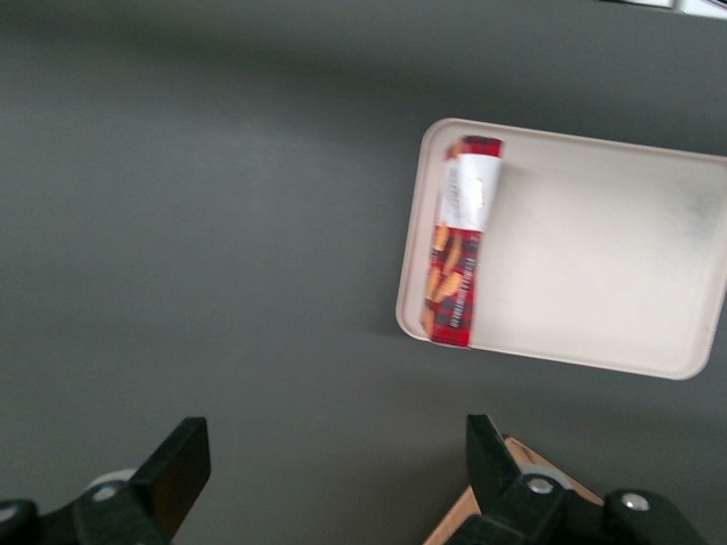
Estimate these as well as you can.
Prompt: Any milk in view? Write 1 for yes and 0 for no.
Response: 0

Prompt: Point to the tray.
Response: column 603, row 261

